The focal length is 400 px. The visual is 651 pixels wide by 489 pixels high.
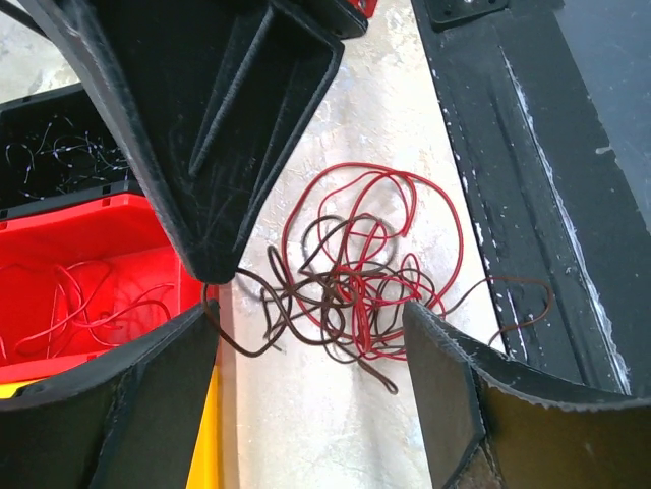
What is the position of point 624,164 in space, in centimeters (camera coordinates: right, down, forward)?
(21.6, -6.2, 29.0)

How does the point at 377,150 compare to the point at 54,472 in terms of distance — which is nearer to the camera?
the point at 54,472

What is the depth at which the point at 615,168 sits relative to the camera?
291mm

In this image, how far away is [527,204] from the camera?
0.298 metres

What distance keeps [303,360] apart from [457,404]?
22.0 centimetres

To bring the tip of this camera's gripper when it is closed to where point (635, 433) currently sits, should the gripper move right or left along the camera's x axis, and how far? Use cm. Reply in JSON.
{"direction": "right", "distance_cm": 4.1}

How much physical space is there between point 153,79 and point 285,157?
4.0 cm

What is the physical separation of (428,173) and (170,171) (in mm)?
257

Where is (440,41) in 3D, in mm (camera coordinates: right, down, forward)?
(102, -192, 367)

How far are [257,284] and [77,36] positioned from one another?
253mm

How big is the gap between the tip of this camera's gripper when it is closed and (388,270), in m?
0.167

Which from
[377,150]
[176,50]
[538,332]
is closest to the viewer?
[176,50]

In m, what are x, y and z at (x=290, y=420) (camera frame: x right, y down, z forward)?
(-0.030, 0.124, 0.285)

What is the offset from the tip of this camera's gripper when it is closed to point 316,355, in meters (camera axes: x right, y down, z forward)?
(-0.003, 0.056, 0.148)

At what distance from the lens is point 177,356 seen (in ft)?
0.349

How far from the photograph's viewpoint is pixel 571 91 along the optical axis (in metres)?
0.318

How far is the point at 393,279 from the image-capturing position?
0.302m

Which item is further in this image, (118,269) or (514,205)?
(118,269)

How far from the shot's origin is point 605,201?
285mm

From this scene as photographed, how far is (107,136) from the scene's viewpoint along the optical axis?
38.0cm

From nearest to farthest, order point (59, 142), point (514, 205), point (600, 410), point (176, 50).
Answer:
point (600, 410) < point (176, 50) < point (514, 205) < point (59, 142)

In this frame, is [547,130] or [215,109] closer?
[215,109]

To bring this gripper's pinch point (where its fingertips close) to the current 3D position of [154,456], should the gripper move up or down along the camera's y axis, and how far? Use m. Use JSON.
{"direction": "down", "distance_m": 0.025}

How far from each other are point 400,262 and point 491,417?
0.238 metres

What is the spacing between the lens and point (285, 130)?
0.117 m

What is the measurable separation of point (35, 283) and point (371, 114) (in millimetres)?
326

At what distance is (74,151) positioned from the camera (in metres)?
0.385
